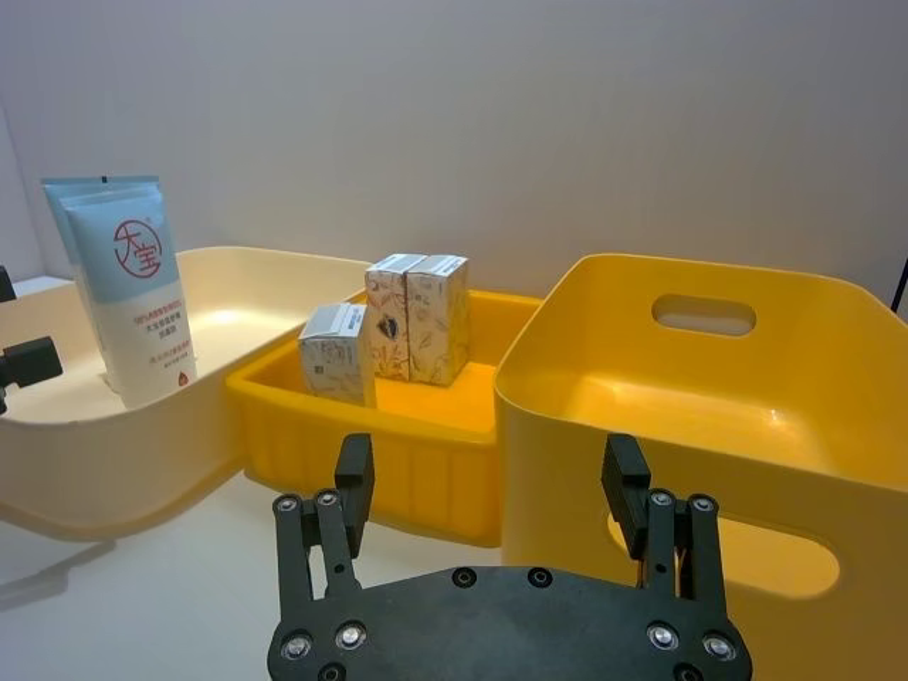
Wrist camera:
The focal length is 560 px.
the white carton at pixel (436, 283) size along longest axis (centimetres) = 10.7
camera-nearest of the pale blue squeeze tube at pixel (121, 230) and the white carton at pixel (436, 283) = pale blue squeeze tube
